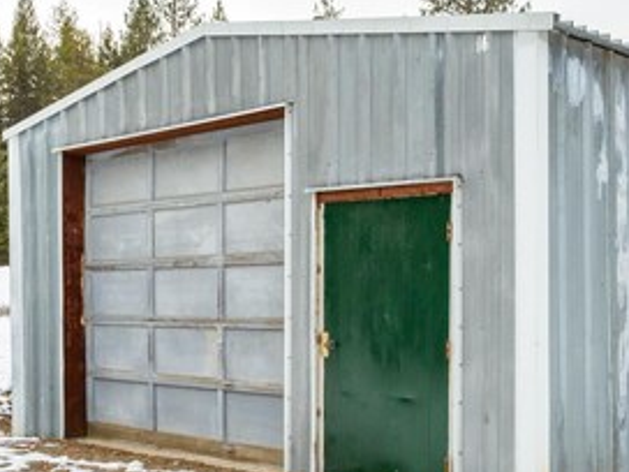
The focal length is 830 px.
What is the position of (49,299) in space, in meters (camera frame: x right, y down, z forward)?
(-2.58, 0.63, 8.13)

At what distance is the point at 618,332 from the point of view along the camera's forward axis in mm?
5330

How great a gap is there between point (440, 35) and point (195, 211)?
2.82 m

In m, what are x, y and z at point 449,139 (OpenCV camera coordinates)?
(0.85, -0.60, 5.22)

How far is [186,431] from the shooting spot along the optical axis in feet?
23.6

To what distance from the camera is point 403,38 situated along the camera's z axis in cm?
549

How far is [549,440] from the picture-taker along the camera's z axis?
4740mm

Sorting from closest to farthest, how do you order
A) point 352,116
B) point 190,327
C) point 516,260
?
point 516,260, point 352,116, point 190,327

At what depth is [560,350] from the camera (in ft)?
16.0

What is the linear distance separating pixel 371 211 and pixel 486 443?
1724 millimetres

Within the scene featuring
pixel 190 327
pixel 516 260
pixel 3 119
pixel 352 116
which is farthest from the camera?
pixel 3 119

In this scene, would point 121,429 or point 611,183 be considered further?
point 121,429

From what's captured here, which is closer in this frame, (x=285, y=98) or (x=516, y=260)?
(x=516, y=260)

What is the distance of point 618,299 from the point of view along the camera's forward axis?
5.36 meters

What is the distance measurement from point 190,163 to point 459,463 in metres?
3.59

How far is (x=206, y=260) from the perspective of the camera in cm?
705

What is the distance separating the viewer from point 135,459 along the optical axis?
7.02 m

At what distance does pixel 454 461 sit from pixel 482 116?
7.04 ft

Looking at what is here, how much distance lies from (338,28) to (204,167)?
192cm

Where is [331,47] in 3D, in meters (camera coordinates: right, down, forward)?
(0.13, -1.31, 5.88)

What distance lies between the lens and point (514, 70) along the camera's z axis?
16.2 feet

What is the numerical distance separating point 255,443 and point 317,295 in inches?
60.2

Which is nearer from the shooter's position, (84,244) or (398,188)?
(398,188)
